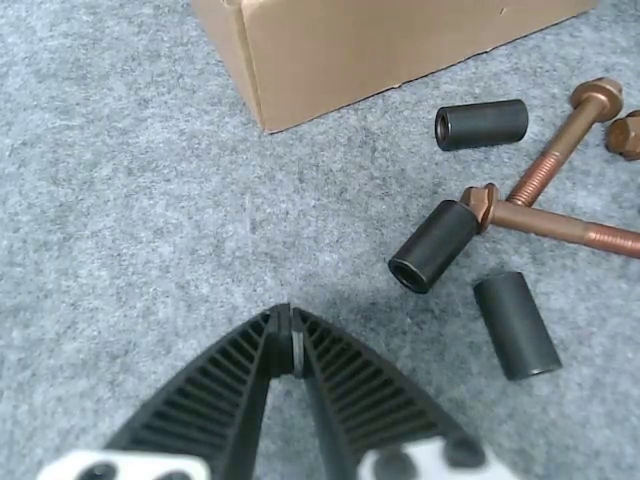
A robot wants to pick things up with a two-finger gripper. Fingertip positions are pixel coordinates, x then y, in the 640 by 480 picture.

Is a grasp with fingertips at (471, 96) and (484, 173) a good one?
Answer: Yes

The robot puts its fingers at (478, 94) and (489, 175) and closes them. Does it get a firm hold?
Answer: Yes

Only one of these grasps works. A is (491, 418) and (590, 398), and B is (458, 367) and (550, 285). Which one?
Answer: B

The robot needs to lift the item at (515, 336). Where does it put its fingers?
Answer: [[456, 342], [560, 316]]

